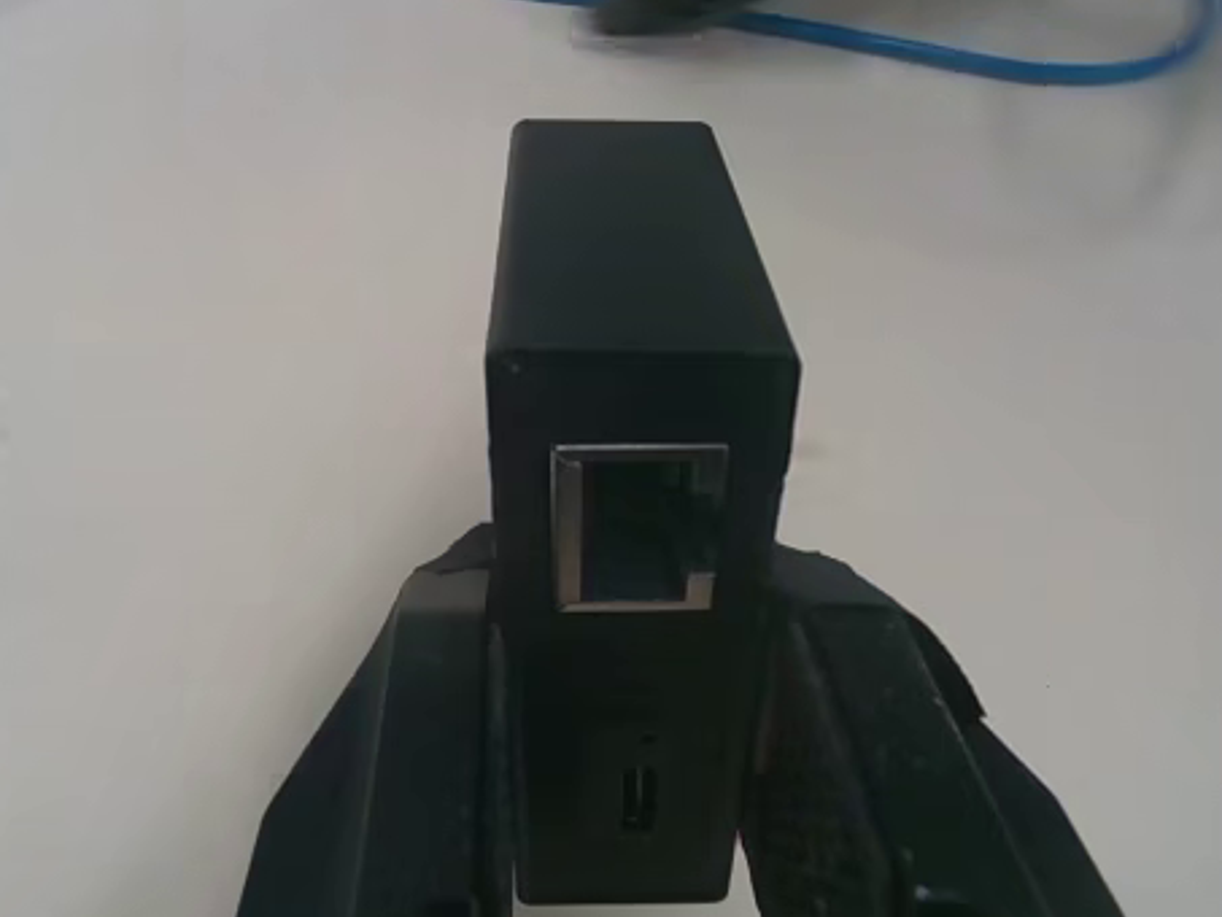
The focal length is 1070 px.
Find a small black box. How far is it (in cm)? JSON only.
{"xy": [640, 349], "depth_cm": 6.9}
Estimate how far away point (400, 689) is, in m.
0.070
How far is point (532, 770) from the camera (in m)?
0.084
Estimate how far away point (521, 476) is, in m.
0.073
